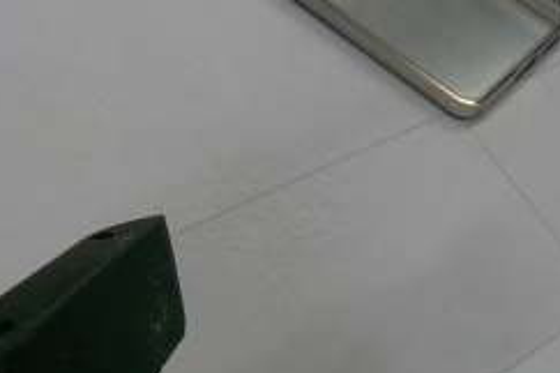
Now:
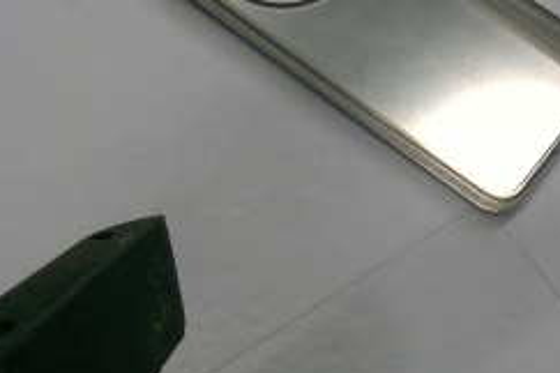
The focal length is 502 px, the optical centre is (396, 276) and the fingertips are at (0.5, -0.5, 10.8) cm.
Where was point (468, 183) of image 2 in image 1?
[440, 83]
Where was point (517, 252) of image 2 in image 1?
[479, 147]
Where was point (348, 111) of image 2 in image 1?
[340, 26]
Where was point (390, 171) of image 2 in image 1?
[373, 75]
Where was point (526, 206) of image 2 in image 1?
[489, 116]
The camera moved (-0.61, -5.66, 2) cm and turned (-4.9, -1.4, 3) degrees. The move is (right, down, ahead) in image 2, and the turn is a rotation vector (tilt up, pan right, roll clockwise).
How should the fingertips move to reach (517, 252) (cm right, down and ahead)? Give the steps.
Match in image 1: (479, 147)
Lens distortion: small
With the camera's turn undone = (479, 147) rotated by (4.9, 1.4, -3) degrees = (486, 95)
Parallax in y = 95 - 252 = -157 px
Pixels from centre = 95 - 276 = -181 px
Depth = (focal length × move down - pixels from centre × move ahead) / parallax = (502 × (-5.66) - (-181) × 2) / (-157) = (-2841.32 - (-362)) / (-157) = -2479.32 / (-157) = 15.8 cm
Right of the camera = (x - centre x) × depth / focal length = (517 - 396) × 15.8 / 502 = 3.8 cm
Down from the camera = (y - centre y) × depth / focal length = (252 - 276) × 15.8 / 502 = -0.8 cm
From the fingertips = (right, down, depth) - fingertips = (3.8, -0.8, 15.8) - (0.5, -0.5, 10.8) = (3.3, -0.3, 5.0) cm
Would closing now pinch that exact spot? no
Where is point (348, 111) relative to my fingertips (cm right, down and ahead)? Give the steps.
Match in image 1: (340, 26)
Lens distortion: small
With the camera's turn undone = (340, 26) rotated by (4.9, 1.4, -3) degrees = (335, -26)
Parallax in y = -26 - 111 = -137 px
Pixels from centre = -26 - 276 = -302 px
Depth = (focal length × move down - pixels from centre × move ahead) / parallax = (502 × (-5.66) - (-302) × 2) / (-137) = (-2841.32 - (-604)) / (-137) = -2237.32 / (-137) = 16.3 cm
Right of the camera = (x - centre x) × depth / focal length = (348 - 396) × 16.3 / 502 = -1.6 cm
Down from the camera = (y - centre y) × depth / focal length = (111 - 276) × 16.3 / 502 = -5.4 cm
From the fingertips = (right, down, depth) - fingertips = (-1.6, -5.4, 16.3) - (0.5, -0.5, 10.8) = (-2.1, -4.9, 5.5) cm
Would closing now pinch that exact spot? no
